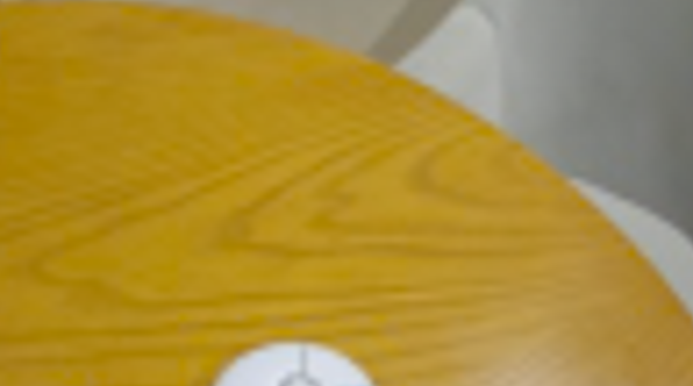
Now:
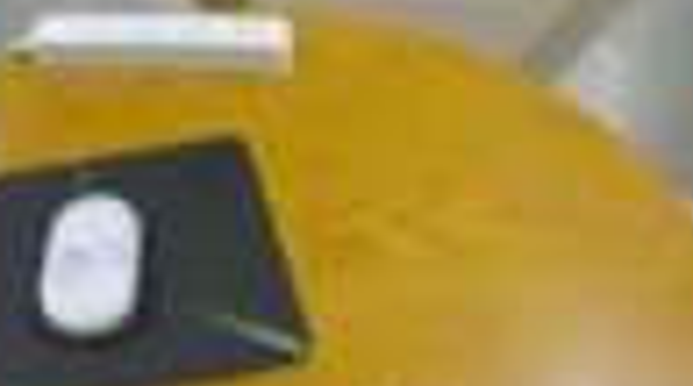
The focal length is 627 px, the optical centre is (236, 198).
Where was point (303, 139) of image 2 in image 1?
out of view
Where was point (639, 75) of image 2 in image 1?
[515, 47]
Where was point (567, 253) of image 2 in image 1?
[346, 292]
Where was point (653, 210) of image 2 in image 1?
[517, 202]
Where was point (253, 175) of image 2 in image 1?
out of view
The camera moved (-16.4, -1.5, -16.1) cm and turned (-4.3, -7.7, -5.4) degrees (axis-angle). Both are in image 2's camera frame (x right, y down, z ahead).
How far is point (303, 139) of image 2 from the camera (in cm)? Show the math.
Same point in image 1: out of view, so can't triangulate
Estimated depth: about 49.1 cm
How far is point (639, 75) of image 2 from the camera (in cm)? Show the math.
Same point in image 1: (515, 47)
Lens distortion: too large to triangulate
Estimated depth: about 84.3 cm
